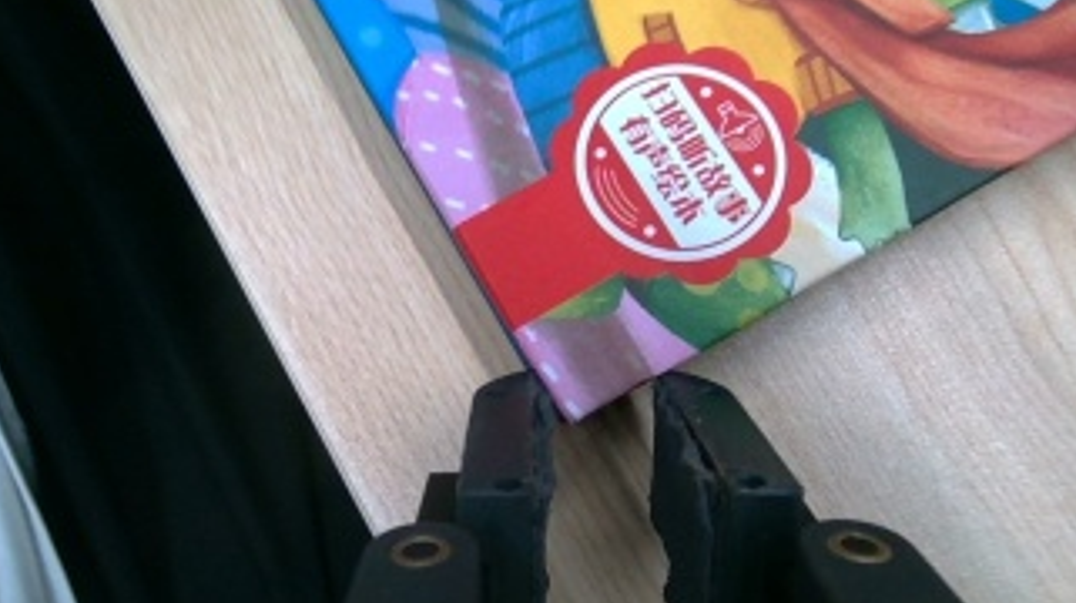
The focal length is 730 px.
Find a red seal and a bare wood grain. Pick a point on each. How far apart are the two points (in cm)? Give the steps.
Red seal: pixel (675, 185), depth ≈ 10.5 cm
Bare wood grain: pixel (997, 386), depth ≈ 11.4 cm
Difference in the image plane ≈ 6.0 cm
Depth difference = 11.4 − 10.5 = 0.9 cm
Total distance = √(difference in the image plane² + depth difference²) = √(6.0² + 0.9²) = 6.1 cm
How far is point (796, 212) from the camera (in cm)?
10.4
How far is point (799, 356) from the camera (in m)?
0.115
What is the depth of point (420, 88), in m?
0.110
